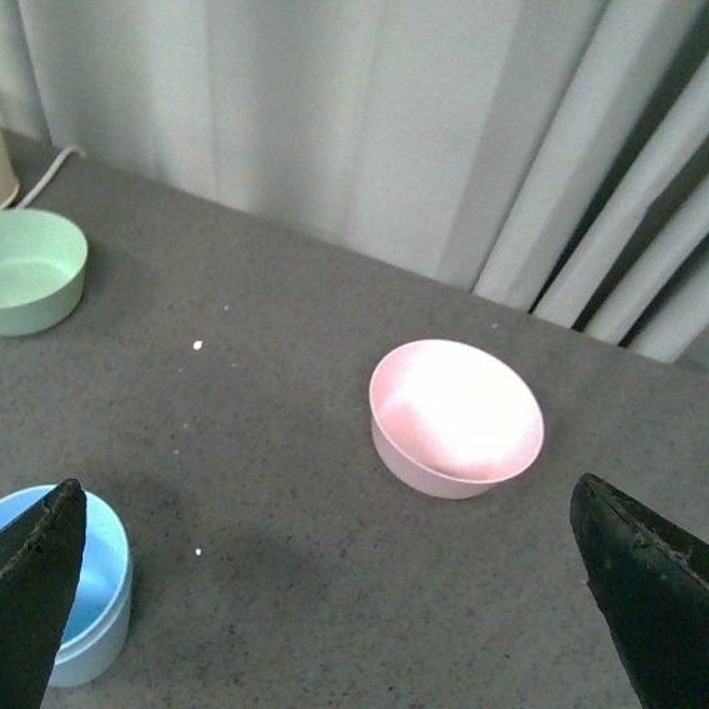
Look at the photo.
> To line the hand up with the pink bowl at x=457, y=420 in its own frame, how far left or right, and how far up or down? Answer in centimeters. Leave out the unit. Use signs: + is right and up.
12.7, -19.3
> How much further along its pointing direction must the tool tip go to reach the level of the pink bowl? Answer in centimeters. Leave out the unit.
28.9
